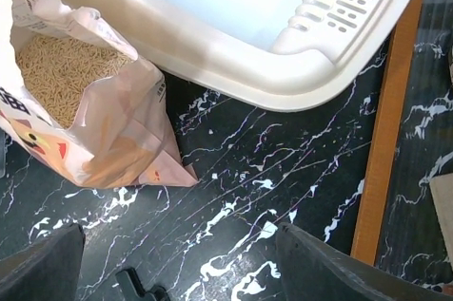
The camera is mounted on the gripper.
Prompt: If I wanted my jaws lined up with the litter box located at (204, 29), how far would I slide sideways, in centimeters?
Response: right: 1.7

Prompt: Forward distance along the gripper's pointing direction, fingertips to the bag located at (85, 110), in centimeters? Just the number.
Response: 8.9

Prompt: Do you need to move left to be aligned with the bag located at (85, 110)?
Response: Yep

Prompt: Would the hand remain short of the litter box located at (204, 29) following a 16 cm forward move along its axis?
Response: Yep

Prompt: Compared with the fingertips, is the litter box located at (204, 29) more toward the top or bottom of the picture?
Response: Top

